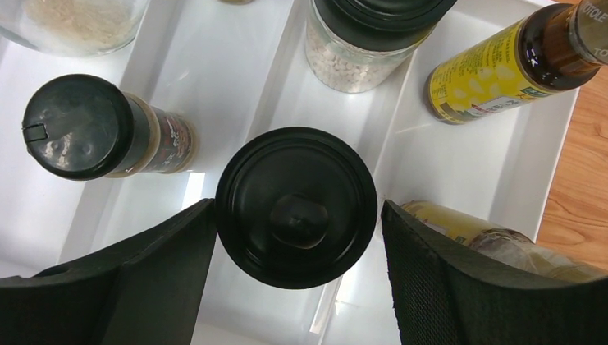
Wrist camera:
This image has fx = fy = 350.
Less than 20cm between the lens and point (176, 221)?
yes
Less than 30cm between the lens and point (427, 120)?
yes
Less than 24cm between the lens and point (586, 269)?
yes
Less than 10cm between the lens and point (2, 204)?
no
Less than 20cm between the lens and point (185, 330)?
yes
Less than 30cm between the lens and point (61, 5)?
yes
